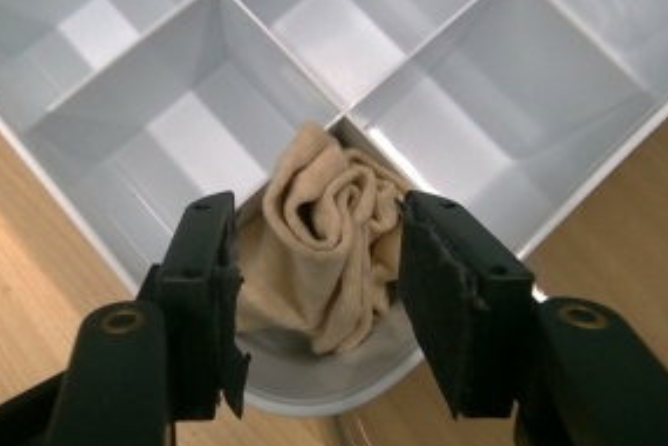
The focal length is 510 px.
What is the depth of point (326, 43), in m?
0.222
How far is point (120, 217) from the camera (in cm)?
20.5
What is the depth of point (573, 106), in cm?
19.2
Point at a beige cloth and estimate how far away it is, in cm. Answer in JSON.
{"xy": [319, 247], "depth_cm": 13.6}
